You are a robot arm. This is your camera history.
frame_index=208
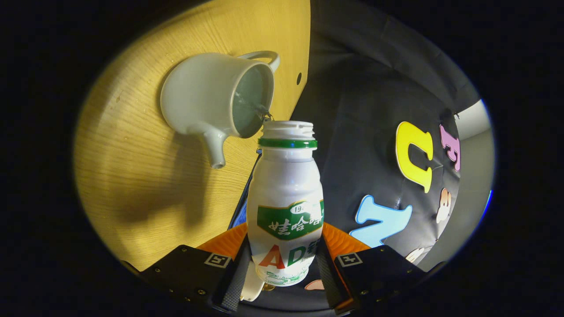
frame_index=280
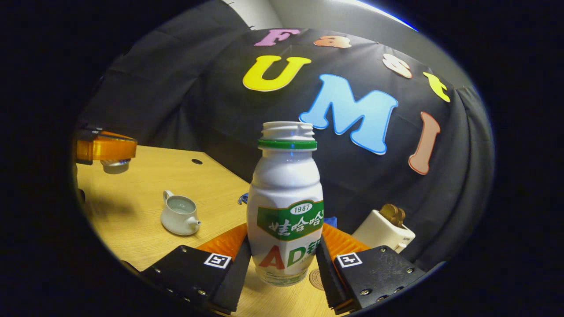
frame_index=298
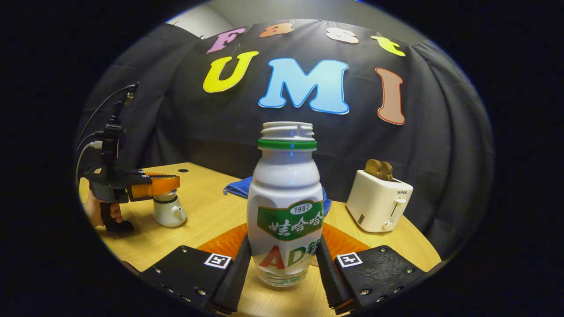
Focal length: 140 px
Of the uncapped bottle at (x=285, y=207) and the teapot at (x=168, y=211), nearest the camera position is the uncapped bottle.
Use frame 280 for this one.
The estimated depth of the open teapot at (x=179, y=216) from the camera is 18.0 cm.
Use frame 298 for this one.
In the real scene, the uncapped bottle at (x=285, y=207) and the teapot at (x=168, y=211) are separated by 26.9 cm, point to point.
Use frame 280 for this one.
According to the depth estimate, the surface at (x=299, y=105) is 50.0 cm from the camera.
